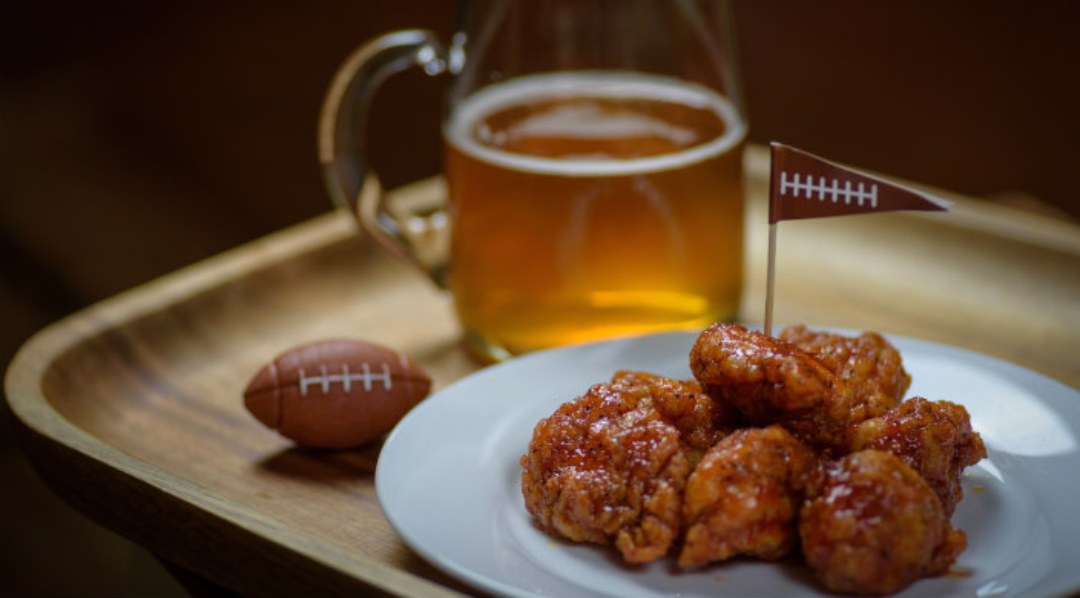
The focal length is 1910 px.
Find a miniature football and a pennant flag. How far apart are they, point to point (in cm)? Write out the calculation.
Miniature football: pixel (335, 393), depth ≈ 52.3 cm
Pennant flag: pixel (827, 198), depth ≈ 49.0 cm
Difference in the image plane ≈ 14.0 cm
Depth difference = 52.3 - 49.0 = 3.3 cm
Distance = sqrt(difference in the image plane^2 + depth difference^2) = sqrt(14.0^2 + 3.3^2) = 14.4 cm
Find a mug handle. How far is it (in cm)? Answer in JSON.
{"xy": [353, 161], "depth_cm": 61.0}
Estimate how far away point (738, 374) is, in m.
0.456
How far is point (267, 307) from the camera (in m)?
0.642
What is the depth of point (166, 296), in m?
0.621
